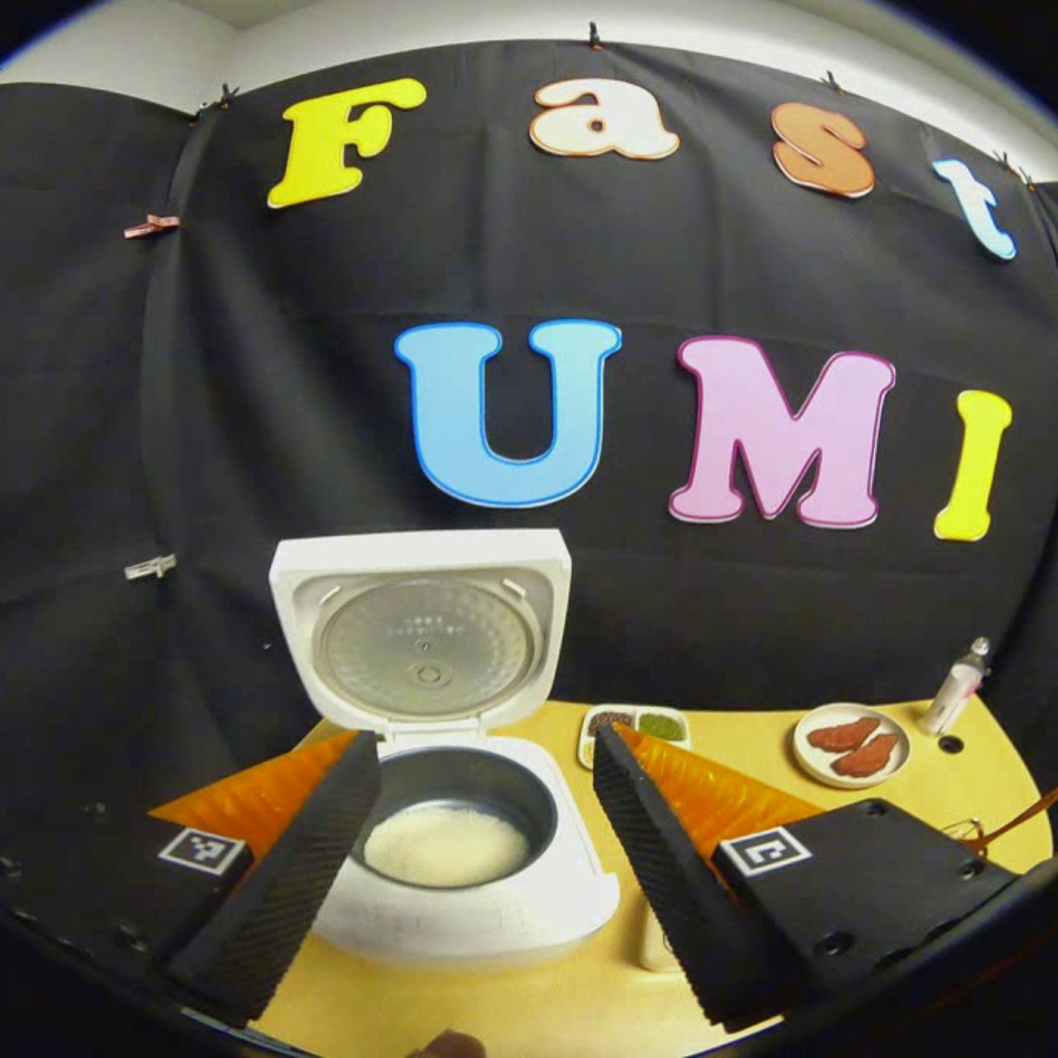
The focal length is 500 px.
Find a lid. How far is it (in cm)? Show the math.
Position in the image: (419, 611)
Opposite edges: (286, 638), (562, 626)
Size in the image = √((562 − 286)² + (638 − 626)²) = 276 px
Actual size ≈ 24.5 cm
Depth = focal length × actual size ÷ size in the image = 500 × 24.5 ÷ 276 = 44.4 cm
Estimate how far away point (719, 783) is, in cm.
9.8
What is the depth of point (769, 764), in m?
0.529
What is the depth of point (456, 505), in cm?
77.3
